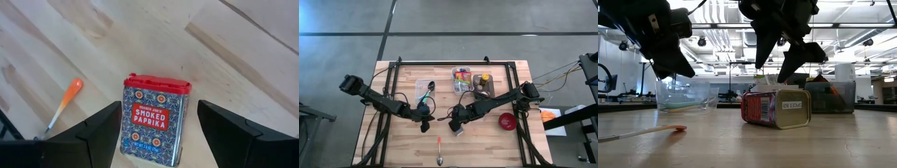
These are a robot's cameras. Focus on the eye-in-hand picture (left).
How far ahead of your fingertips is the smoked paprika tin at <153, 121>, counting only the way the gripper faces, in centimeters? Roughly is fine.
3 cm.
